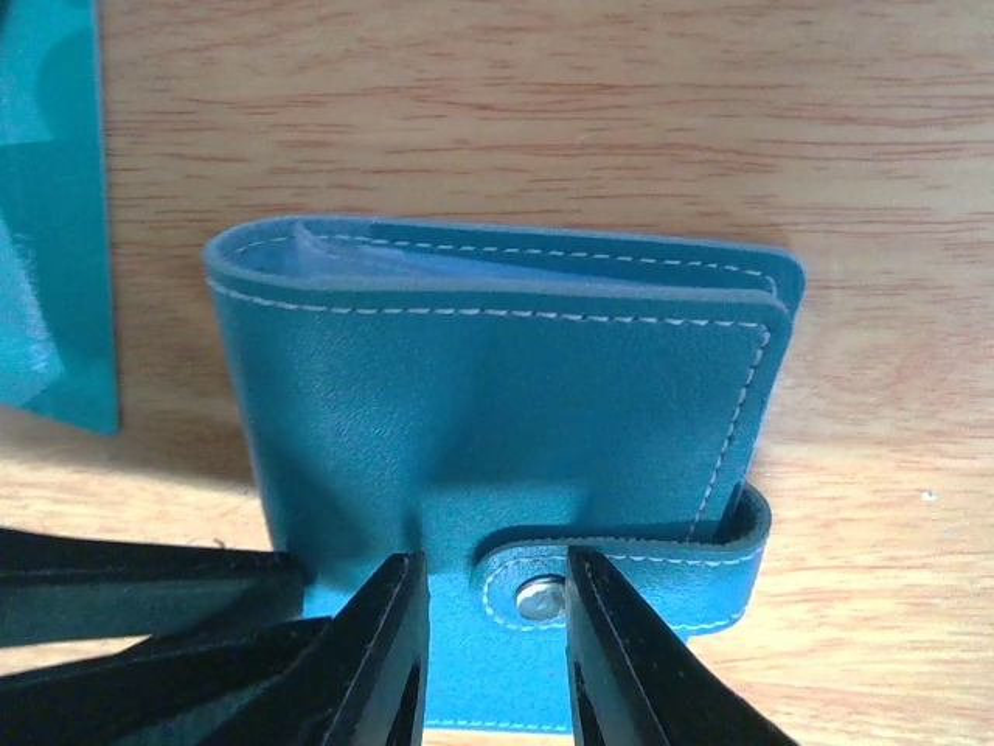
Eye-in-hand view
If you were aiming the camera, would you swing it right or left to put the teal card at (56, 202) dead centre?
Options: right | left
left
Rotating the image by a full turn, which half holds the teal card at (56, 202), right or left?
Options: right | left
left
